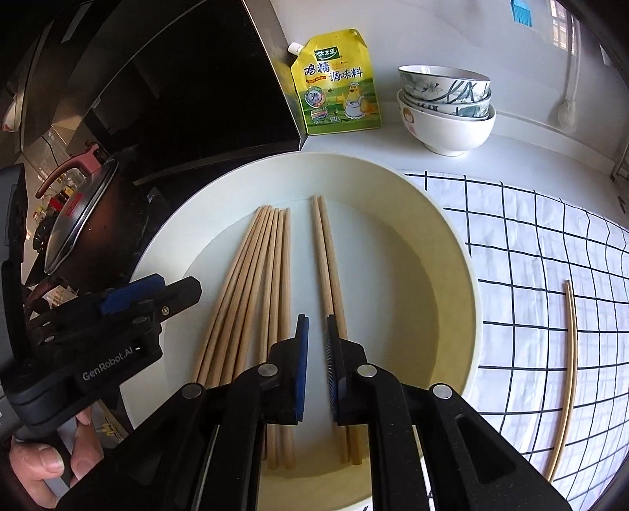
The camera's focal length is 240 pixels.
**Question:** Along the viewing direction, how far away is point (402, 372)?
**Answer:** 14.8 centimeters

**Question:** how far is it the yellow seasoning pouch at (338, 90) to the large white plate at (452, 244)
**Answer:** 31.1 centimeters

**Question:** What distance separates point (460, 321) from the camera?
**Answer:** 12.1 centimeters

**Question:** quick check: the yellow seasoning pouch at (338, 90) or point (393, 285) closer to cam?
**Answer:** point (393, 285)

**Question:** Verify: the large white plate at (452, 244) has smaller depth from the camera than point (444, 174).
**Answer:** yes

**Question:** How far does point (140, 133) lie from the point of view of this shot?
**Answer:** 36.1 centimeters

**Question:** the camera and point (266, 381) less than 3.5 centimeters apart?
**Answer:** no

